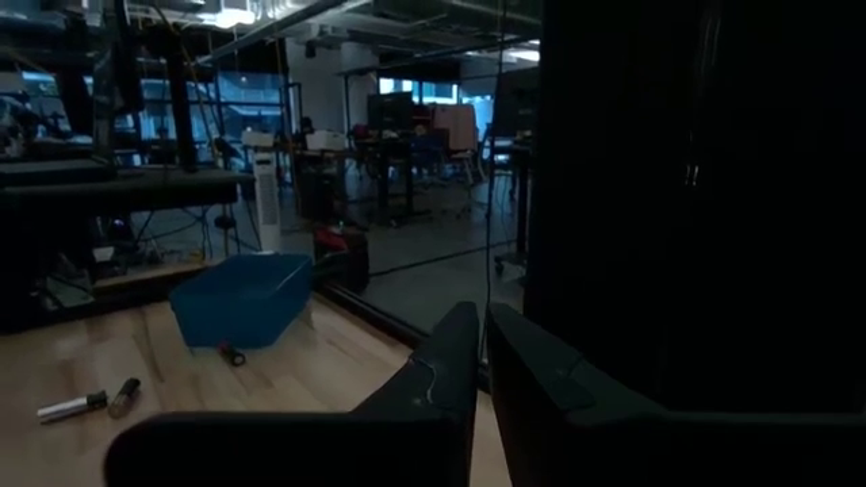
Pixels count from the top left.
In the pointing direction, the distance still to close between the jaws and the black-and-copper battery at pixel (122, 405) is 22.8 centimetres.
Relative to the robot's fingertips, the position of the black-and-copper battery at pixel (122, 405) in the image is lower.
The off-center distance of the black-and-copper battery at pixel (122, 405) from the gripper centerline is 30.3 centimetres to the left.
